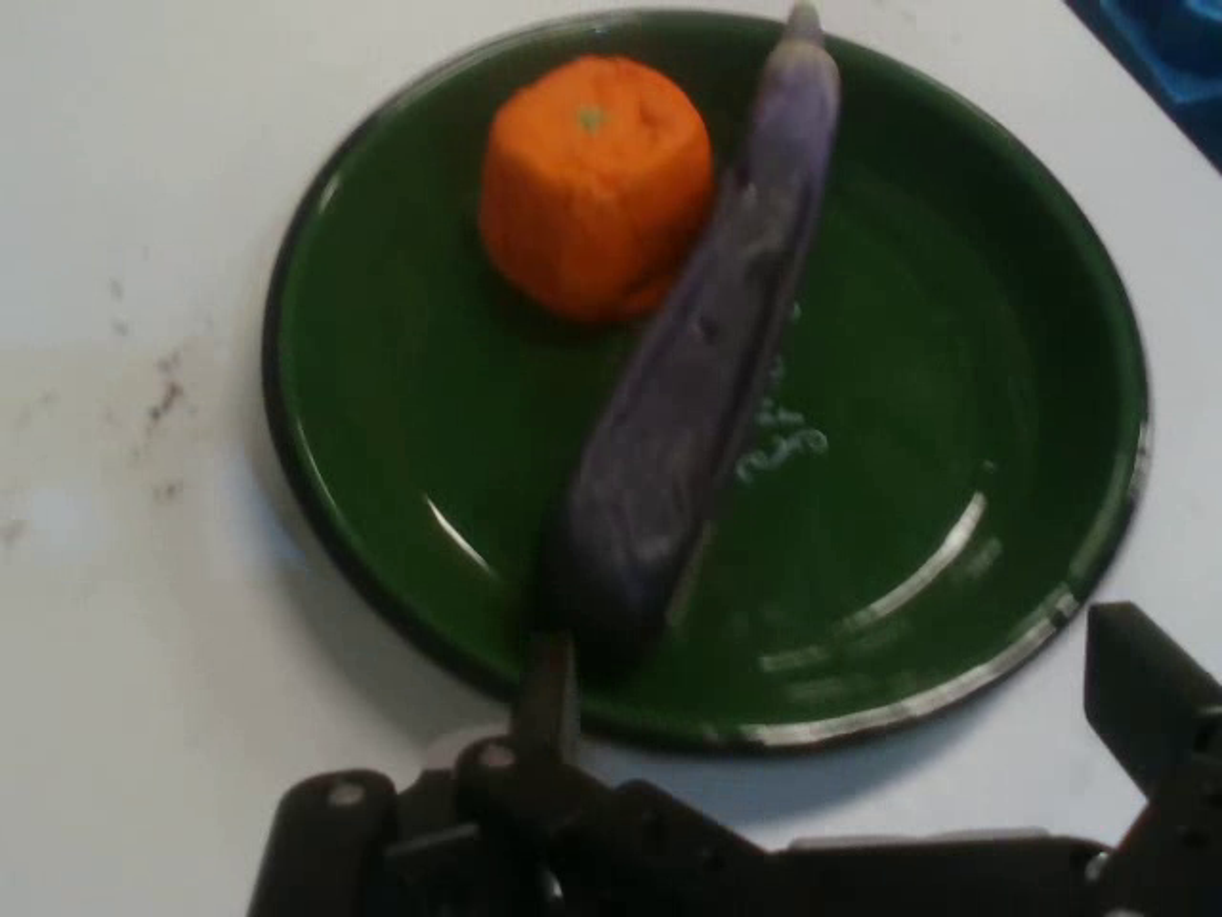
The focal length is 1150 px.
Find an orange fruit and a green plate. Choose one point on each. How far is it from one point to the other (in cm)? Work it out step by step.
Orange fruit: pixel (594, 182), depth ≈ 28.6 cm
Green plate: pixel (955, 383), depth ≈ 32.4 cm
Offset across the image ≈ 11.1 cm
Depth offset = 32.4 - 28.6 = 3.8 cm
Straight-line distance = sqrt(offset across the image^2 + depth offset^2) = sqrt(11.1^2 + 3.8^2) = 11.7 cm
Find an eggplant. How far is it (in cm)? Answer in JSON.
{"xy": [697, 383], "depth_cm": 26.9}
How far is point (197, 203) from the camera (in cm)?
33.3
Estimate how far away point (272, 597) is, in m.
0.28
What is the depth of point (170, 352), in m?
0.31
